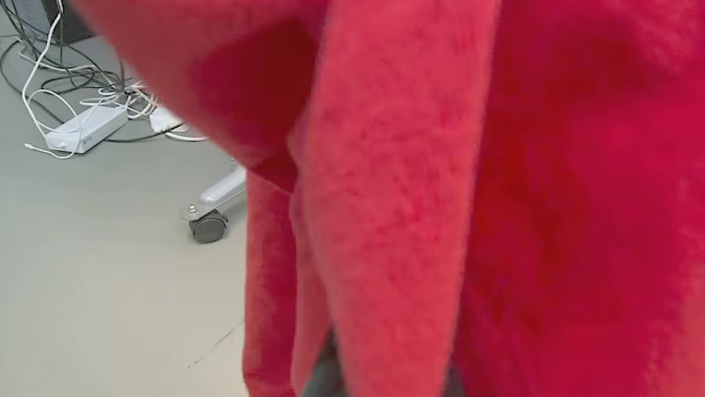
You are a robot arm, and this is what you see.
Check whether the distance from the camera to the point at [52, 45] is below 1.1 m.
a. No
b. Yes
a. No
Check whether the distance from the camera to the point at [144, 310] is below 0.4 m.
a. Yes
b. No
b. No
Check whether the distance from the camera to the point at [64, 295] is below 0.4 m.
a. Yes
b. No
b. No
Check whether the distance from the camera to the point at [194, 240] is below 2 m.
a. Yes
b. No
a. Yes
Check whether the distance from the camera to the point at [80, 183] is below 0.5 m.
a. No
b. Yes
a. No
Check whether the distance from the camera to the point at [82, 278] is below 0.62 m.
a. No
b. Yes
a. No
